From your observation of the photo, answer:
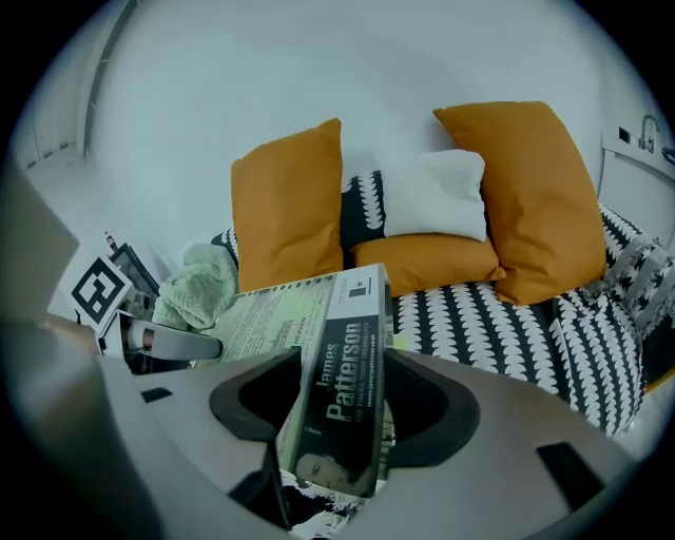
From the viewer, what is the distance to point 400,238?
371 millimetres

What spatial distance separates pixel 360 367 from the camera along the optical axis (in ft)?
0.325

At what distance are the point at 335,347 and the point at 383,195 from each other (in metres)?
0.385

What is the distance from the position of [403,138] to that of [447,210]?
0.851ft

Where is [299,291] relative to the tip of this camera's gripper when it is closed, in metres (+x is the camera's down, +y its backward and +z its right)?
(-0.033, -0.047, -0.034)

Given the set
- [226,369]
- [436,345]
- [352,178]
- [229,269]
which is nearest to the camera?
[226,369]

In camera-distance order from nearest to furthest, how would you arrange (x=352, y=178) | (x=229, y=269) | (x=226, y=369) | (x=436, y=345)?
(x=226, y=369) → (x=436, y=345) → (x=352, y=178) → (x=229, y=269)

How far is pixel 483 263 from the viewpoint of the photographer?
0.273 metres

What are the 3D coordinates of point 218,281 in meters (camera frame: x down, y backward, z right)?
(0.040, -0.557, -0.500)

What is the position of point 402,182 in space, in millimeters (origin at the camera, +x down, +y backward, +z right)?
(-202, -322, 141)

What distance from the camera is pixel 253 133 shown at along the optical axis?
0.389 metres

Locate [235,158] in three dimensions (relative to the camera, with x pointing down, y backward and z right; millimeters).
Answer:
(-413, -446, -385)

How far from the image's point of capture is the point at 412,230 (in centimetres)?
34.5

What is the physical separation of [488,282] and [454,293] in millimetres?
105

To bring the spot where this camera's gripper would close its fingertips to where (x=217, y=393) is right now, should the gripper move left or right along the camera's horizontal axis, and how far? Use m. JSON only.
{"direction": "left", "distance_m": 0.044}

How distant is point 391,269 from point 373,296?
243mm

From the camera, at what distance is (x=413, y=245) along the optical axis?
0.341 meters

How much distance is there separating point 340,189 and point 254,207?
0.211 metres

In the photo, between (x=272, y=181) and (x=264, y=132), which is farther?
(x=264, y=132)

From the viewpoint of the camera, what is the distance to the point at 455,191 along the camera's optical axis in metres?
0.267

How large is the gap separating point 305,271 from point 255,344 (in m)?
0.221

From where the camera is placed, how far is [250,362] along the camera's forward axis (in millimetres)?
77

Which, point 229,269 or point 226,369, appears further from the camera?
point 229,269

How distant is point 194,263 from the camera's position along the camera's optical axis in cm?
56.7

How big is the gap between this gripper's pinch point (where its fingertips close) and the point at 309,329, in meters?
0.027

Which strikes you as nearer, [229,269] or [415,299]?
[415,299]

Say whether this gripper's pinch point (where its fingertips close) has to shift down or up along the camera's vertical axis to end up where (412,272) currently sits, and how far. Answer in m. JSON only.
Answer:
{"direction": "up", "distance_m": 0.050}
